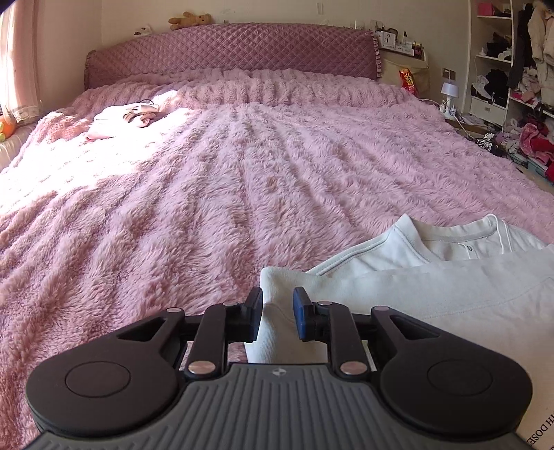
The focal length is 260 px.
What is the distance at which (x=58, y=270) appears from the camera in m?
0.21

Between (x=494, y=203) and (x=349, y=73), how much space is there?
156.5 centimetres

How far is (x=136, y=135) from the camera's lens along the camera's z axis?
72.7cm

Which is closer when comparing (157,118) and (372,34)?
(157,118)

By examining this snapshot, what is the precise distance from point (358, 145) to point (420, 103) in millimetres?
892

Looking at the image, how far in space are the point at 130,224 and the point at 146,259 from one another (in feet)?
0.28

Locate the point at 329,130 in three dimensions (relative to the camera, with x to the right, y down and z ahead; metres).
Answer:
(0.153, -0.303, 0.725)

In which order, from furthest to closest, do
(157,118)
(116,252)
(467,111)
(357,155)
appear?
(467,111) > (157,118) > (357,155) > (116,252)

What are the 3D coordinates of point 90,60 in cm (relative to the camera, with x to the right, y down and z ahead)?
(-145.3, -132.3, 126.5)

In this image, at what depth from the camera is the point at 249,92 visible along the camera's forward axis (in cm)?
117.5

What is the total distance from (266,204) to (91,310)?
0.24 metres

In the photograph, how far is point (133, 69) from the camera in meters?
1.37

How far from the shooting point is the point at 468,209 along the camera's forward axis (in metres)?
0.33

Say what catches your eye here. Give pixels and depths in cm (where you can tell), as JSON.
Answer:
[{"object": "quilted headboard", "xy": [228, 48], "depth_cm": 140.6}, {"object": "pink furry blanket", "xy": [242, 180], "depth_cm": 40.5}, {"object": "white shirt", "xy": [432, 287]}]

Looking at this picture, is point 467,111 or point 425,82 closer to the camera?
point 425,82

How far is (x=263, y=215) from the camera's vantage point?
31.9 centimetres

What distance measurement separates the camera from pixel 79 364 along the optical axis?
49 millimetres

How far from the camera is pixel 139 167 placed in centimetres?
47.1
